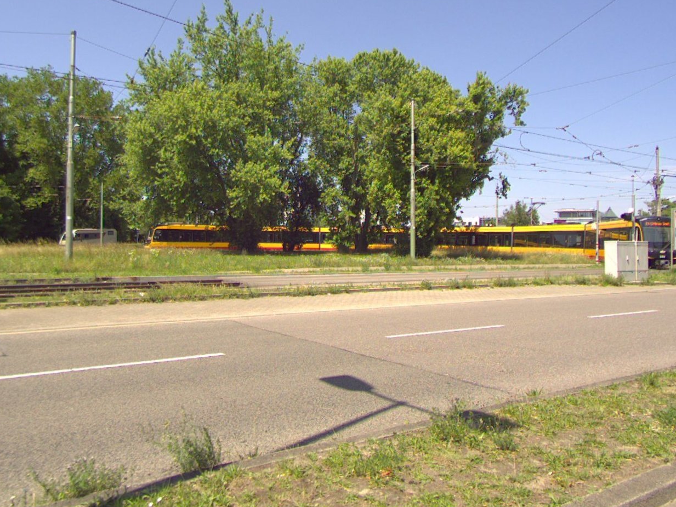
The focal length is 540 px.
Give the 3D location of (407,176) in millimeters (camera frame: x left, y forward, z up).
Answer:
(-5015, 40603, 5498)

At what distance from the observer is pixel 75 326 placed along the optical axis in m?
9.07

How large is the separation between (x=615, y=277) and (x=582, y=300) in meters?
8.99

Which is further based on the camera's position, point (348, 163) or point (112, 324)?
point (348, 163)

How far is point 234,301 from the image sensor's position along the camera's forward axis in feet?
40.9

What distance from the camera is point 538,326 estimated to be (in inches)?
408

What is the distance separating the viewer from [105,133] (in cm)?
6788

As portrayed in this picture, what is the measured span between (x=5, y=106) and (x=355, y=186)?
175ft

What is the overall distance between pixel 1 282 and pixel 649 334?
16594 millimetres

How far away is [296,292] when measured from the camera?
1469 centimetres

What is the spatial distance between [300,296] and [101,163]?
2529 inches

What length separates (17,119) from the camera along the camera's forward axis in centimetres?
6438

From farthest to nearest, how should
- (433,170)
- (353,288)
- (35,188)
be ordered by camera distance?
(35,188) > (433,170) > (353,288)

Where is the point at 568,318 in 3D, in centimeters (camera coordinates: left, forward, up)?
(-455, 1155, -123)

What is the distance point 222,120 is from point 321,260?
589 inches

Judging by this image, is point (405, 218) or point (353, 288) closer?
point (353, 288)

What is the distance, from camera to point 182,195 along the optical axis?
140ft

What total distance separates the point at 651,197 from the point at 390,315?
5554cm

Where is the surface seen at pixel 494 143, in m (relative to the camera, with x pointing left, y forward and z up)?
(-13.04, 47.28, 8.94)

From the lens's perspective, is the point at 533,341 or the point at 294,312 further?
the point at 294,312

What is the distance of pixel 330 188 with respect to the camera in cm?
4533

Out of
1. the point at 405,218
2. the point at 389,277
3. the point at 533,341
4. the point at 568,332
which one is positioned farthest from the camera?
the point at 405,218

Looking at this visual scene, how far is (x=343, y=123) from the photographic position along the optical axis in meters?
45.1
